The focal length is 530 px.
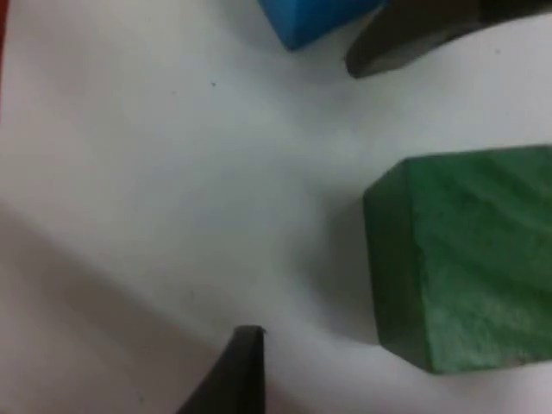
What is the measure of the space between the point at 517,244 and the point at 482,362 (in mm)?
28

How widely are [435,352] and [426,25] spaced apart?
7.2 centimetres

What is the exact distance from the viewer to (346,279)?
0.549 ft

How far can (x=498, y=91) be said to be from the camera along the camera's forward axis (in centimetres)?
17.7

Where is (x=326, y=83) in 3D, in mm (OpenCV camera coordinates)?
(16, -44, 176)

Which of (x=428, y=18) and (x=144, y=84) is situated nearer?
(x=428, y=18)

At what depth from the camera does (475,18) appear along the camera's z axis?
0.354 ft

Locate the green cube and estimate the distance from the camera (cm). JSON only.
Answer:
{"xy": [466, 259], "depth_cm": 11.9}

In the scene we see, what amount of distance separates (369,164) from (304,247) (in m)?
0.035

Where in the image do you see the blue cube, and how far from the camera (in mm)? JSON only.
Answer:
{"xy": [315, 16], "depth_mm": 160}

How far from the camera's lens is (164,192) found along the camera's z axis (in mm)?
170

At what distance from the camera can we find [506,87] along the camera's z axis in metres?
0.177

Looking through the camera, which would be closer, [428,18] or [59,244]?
[428,18]

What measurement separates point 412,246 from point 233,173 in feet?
0.234

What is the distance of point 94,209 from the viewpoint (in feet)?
0.554

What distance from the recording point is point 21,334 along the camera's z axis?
0.163 m

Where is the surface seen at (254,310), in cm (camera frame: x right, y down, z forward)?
(-0.8, 2.9, 16.5)

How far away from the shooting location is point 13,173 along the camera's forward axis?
17.0 centimetres
